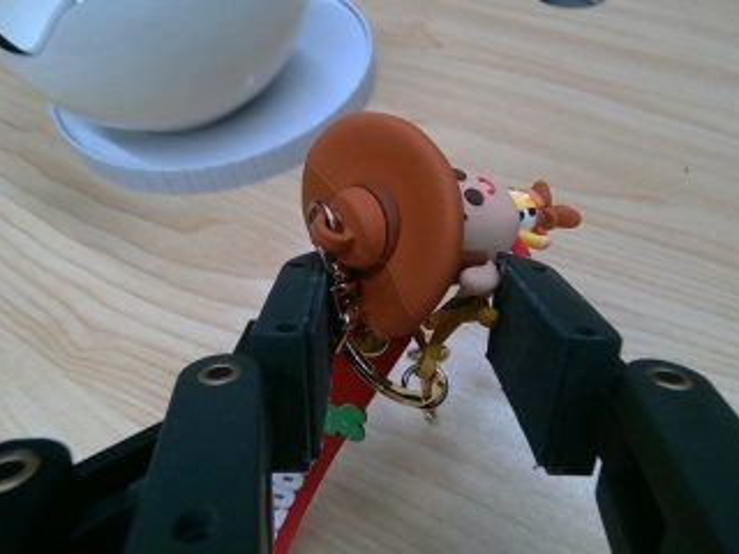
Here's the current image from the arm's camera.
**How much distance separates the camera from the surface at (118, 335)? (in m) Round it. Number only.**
0.19

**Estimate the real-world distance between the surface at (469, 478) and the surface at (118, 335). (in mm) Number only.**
138

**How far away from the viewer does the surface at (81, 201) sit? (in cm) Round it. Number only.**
23

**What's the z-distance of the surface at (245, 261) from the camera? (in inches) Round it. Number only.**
8

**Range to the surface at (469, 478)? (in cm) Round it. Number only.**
16

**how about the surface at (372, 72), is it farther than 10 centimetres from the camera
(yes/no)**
Yes.

